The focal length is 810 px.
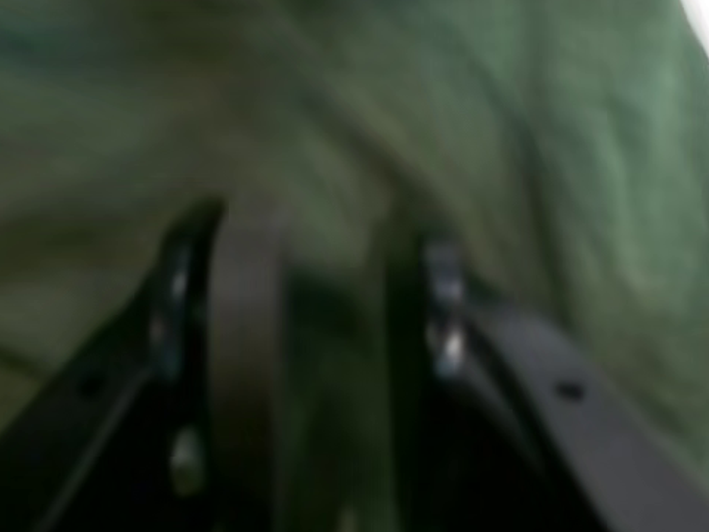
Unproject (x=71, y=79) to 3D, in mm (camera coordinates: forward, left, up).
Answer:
(119, 41, 27)

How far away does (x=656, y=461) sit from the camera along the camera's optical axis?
0.071 m

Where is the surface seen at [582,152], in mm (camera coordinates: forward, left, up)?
(120, -33, 16)

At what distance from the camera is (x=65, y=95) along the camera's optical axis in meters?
0.119

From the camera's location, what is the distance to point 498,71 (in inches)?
4.73

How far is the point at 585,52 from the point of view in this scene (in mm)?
122

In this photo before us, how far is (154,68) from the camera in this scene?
4.71 inches

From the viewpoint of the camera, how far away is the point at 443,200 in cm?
11.9

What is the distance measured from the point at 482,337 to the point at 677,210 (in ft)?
0.163

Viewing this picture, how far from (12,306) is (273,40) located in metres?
0.054

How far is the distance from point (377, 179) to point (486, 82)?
21mm

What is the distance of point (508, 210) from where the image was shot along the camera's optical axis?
119mm

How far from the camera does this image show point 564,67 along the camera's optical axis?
121 millimetres

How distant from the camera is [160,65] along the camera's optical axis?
0.120 metres

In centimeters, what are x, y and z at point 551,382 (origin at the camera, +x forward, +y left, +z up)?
(8.1, -2.0, -1.2)
